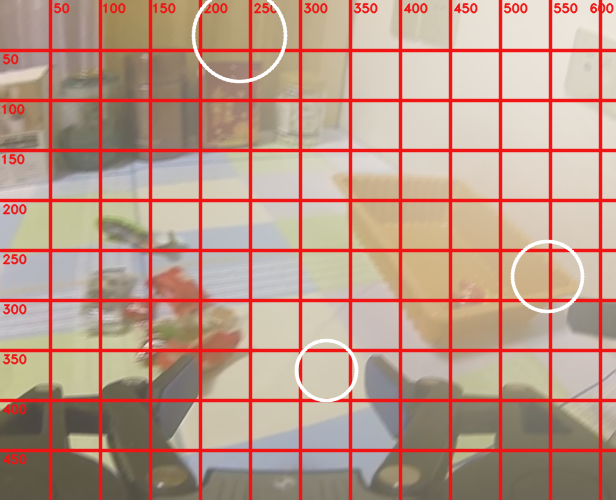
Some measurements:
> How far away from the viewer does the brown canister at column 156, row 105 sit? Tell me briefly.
60.2cm from the camera.
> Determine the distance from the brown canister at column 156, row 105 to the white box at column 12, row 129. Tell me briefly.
Around 24.7cm.
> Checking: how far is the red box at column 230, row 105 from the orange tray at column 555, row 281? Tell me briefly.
It's about 57.6cm.
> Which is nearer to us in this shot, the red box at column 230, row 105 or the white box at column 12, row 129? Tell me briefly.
The white box is closest.
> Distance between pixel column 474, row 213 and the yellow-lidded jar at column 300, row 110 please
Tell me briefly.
That's roughly 38.0cm.
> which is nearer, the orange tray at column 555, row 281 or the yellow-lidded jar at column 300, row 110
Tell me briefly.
Closer: the orange tray
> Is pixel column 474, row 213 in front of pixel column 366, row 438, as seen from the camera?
no
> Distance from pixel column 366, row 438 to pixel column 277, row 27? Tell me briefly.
Just about 73.3cm.
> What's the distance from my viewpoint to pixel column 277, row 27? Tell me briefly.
Close to 70.3cm.
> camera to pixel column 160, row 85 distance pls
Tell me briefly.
Estimated at 58.8cm.
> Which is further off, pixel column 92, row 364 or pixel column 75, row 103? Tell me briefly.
Pixel column 75, row 103 is the farther one.
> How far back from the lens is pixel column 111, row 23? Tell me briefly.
Maybe 56.1cm.
